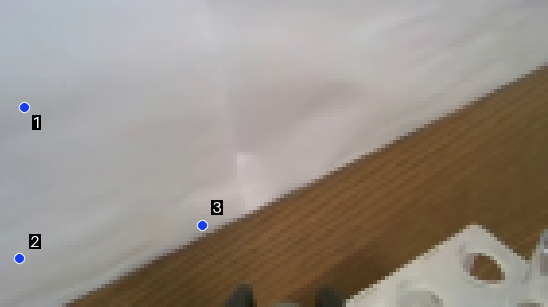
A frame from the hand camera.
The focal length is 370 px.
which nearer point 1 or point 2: Point 1
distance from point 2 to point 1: 9.9 centimeters
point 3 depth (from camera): 27.8 centimeters
